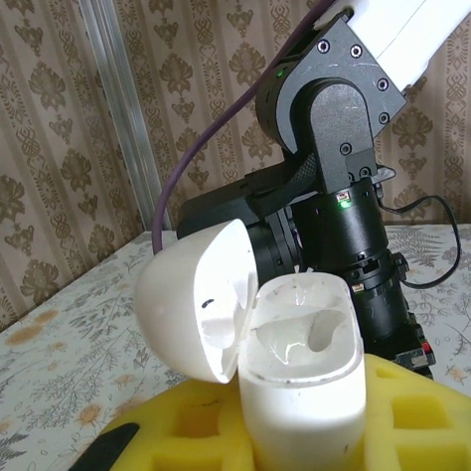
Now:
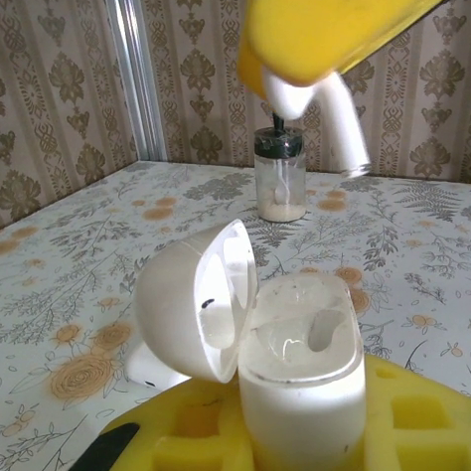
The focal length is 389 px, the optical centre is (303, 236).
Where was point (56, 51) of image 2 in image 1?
[65, 148]
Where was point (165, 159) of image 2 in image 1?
[169, 227]
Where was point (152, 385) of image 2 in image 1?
hidden
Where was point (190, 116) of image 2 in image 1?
[188, 186]
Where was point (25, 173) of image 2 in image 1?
[44, 260]
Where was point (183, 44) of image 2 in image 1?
[177, 124]
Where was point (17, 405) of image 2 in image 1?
out of view
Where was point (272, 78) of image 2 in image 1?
moved
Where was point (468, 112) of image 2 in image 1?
[441, 159]
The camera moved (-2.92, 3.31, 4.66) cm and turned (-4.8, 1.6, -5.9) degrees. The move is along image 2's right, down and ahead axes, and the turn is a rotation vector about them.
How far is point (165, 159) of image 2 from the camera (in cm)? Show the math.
In image 1: (169, 227)
Lens distortion: small
Without the rotation = (169, 227) rotated by (4.8, -1.6, 5.9) degrees = (159, 179)
Shift in y = 179 - 159 = 20 px
Pixels from centre = 179 - 236 = -57 px
Depth = (focal length * move down - pixels from centre * move ahead) / shift = (389 * 3.31 - (-57) * 4.66) / 20 = (1287.59 - (-265.62)) / 20 = 1553.21 / 20 = 77.7 cm
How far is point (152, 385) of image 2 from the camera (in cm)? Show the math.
In image 1: hidden, so can't triangulate
Estimated depth: about 26.1 cm
